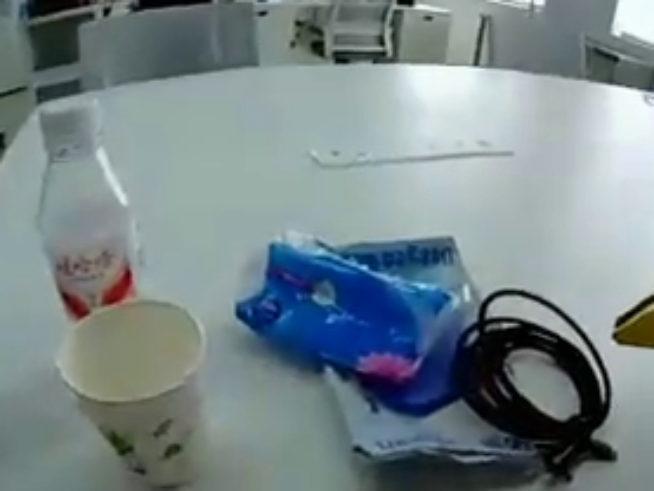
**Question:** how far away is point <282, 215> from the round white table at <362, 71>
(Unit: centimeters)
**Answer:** approx. 69.9 centimeters

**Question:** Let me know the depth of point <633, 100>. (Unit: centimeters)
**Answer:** approx. 127.0 centimeters

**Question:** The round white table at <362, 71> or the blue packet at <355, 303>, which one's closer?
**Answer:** the blue packet

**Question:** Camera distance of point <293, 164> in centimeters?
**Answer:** approx. 59.3 centimeters

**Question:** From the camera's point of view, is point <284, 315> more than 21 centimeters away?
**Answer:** yes

